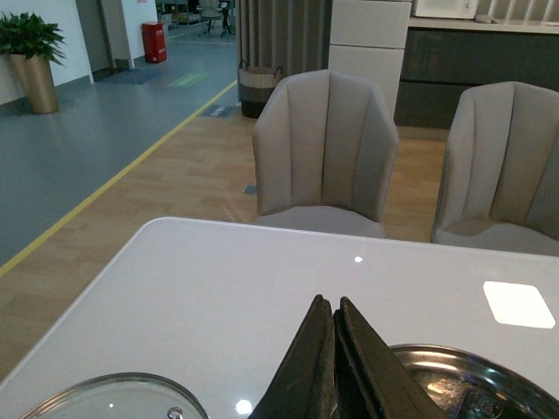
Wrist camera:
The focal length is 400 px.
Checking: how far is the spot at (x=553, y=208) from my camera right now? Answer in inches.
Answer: around 49.8 inches
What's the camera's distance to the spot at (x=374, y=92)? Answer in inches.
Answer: around 51.6 inches
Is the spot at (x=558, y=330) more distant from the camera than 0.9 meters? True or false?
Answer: false
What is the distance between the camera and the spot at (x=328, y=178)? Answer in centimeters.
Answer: around 147.2 centimeters
